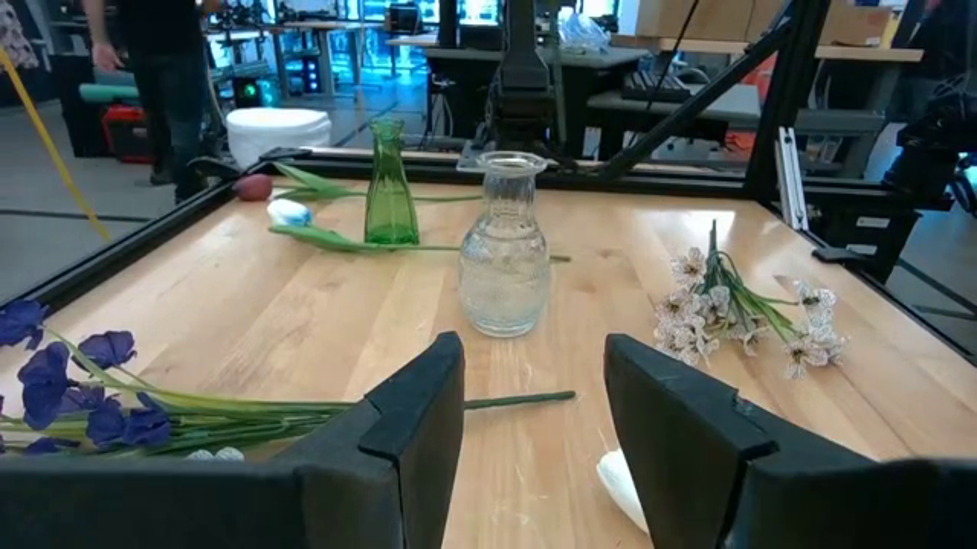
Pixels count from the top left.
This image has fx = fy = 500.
Would the gripper still be short of the purple bloom located at (41, 374) after advancing 0.2 metres in the direction it points?
no
Would the gripper still be short of the purple blossom located at (147, 426) after advancing 0.06 metres in the direction it points?
yes
Estimate the left/right move needed to align the gripper with the purple bloom located at (41, 374). Round it. Reply in plain English.
Roughly 0.21 metres left.
